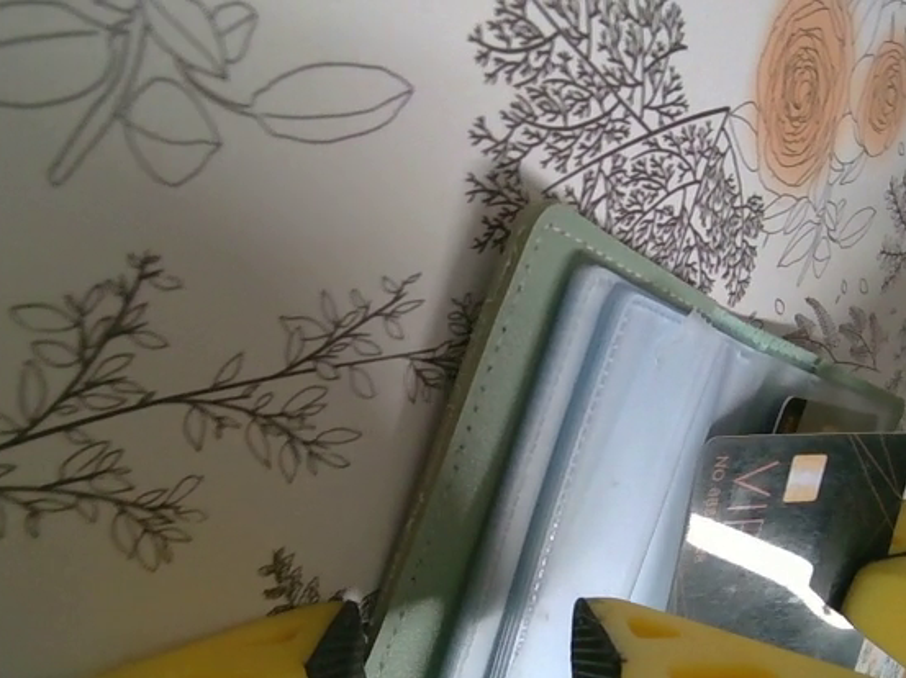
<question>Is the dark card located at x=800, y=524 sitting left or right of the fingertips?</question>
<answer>Going by the photo, right.</answer>
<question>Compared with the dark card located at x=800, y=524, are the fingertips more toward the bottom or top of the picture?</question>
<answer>The fingertips are closer to the bottom edge than the dark card located at x=800, y=524.</answer>
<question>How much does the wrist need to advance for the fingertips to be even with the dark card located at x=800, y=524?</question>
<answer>0.045 meters forward.</answer>
